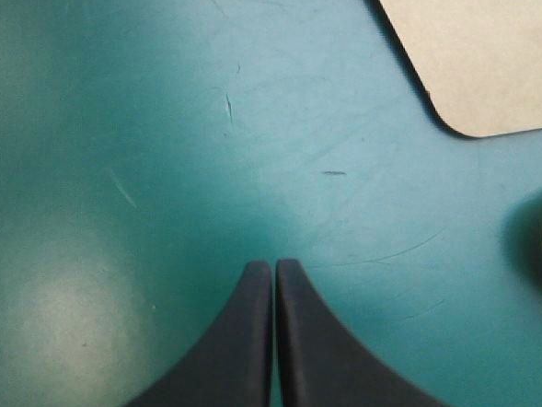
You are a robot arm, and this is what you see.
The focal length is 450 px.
Input: Let me know the depth of the box at [476, 50].
1) 675 millimetres 2) 186 millimetres 3) 355 millimetres
Output: 2)
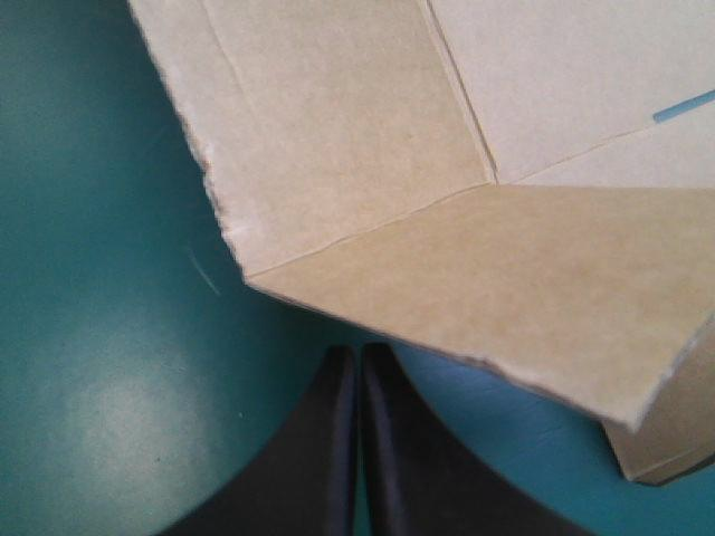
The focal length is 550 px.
Input: Let me know the depth of the teal-green cover at [107, 413].
1) 180 millimetres 2) 84 millimetres 3) 39 millimetres 4) 387 millimetres
Output: 1)
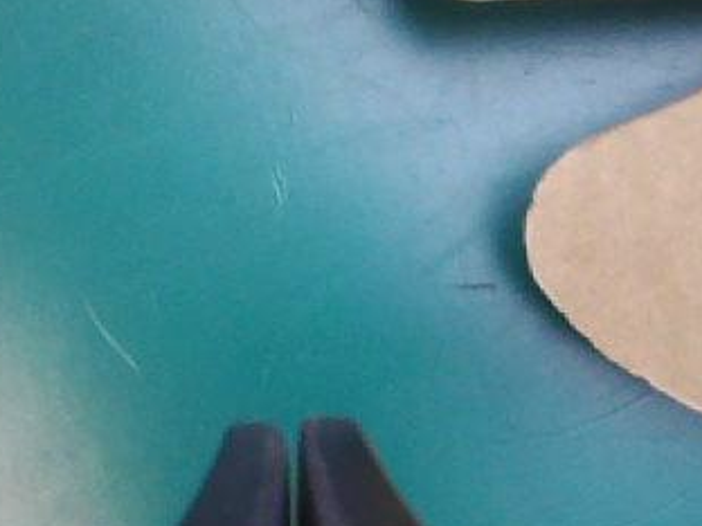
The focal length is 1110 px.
Input: Let me know the depth of the spot at pixel [367, 322].
1) 260 millimetres 2) 484 millimetres
Output: 1)
